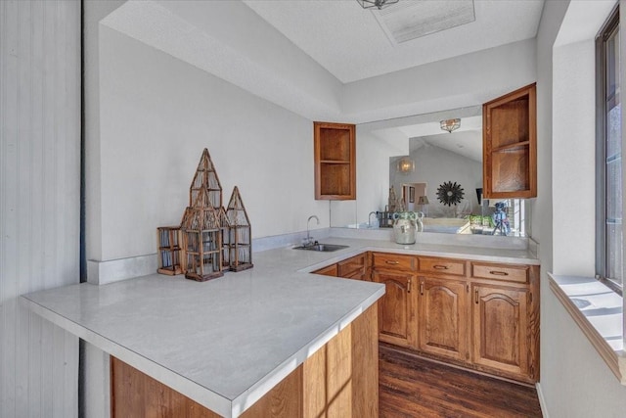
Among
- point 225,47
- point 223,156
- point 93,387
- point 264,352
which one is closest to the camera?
point 264,352

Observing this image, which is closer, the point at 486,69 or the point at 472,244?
the point at 486,69

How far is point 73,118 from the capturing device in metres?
1.52

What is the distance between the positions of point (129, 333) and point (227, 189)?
139 centimetres

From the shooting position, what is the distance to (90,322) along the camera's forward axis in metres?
1.05

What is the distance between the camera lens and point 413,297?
260cm

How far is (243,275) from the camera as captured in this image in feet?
5.65

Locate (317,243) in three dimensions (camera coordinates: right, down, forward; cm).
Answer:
(4, 33, 292)

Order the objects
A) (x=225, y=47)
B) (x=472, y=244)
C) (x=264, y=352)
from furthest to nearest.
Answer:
(x=472, y=244) → (x=225, y=47) → (x=264, y=352)

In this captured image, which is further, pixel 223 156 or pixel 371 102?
pixel 371 102

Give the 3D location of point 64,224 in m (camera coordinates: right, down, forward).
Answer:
(-1.23, 0.08, 1.48)

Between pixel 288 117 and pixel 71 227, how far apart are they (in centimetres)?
195

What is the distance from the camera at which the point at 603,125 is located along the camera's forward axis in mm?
1423

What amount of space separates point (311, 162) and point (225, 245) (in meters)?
1.61

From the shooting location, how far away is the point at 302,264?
202cm

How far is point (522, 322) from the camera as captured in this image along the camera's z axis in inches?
85.0

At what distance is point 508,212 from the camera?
2695mm

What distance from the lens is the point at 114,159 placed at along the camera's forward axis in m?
1.56

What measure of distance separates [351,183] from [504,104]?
1556 mm

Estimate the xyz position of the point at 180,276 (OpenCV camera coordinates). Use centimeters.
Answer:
(-75, 38, 169)

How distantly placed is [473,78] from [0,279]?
124 inches

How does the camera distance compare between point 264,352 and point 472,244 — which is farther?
point 472,244

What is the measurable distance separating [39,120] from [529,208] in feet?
10.7
